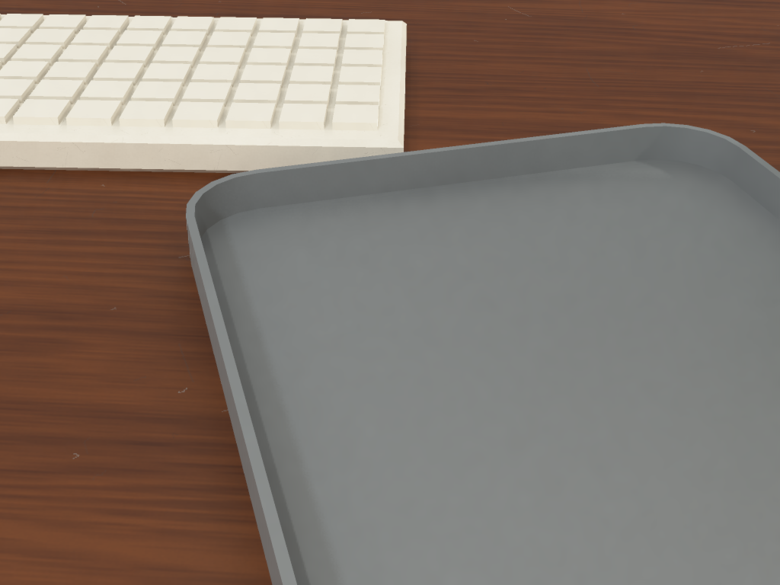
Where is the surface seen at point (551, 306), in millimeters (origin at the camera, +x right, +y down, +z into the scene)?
(46, 4, 305)

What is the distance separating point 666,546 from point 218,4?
39.7 centimetres

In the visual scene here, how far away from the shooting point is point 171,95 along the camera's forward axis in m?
0.396

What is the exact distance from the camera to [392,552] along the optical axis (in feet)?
0.740

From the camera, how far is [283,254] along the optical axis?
0.328 m

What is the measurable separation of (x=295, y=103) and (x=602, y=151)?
114 mm

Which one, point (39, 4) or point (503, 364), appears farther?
point (39, 4)

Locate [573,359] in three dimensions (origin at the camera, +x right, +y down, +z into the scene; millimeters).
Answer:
(49, 18, 284)

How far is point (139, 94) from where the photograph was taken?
0.397m

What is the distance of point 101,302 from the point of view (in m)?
0.310

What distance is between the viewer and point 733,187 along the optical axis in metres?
0.368

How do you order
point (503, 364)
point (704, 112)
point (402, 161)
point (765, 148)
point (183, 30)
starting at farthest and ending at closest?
point (183, 30) > point (704, 112) > point (765, 148) > point (402, 161) > point (503, 364)

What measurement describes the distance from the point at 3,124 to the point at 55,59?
63 mm

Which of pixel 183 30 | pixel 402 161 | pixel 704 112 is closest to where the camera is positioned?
pixel 402 161

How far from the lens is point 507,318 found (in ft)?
0.982

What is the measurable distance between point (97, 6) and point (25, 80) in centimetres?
14.2

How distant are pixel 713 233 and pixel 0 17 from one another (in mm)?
323

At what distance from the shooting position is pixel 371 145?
0.372 metres

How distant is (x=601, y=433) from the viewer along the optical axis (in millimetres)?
259

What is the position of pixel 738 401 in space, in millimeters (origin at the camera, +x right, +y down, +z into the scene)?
(88, 28, 269)

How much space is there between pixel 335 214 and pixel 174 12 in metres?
0.229

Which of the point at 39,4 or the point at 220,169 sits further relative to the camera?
the point at 39,4

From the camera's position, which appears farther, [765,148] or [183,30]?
[183,30]
